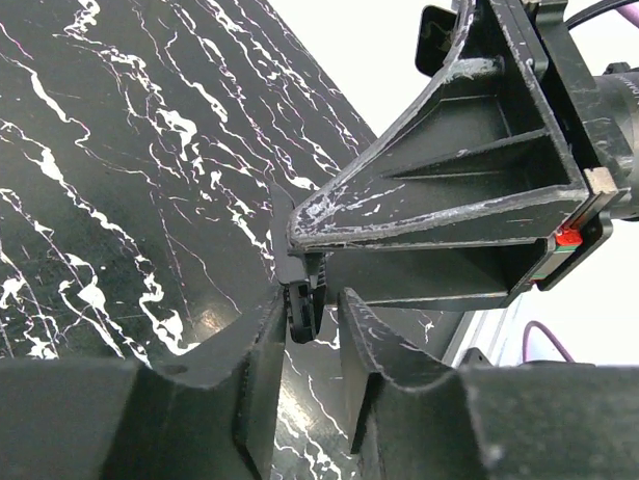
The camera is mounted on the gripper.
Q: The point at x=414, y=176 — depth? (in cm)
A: 12.7 cm
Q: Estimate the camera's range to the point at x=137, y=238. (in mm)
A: 327 mm
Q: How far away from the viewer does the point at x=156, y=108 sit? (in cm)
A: 38.8 cm
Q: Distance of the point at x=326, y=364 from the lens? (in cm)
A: 37.9 cm
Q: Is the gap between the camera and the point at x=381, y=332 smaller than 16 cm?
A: Yes
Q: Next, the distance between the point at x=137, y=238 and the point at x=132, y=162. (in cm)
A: 7.2 cm
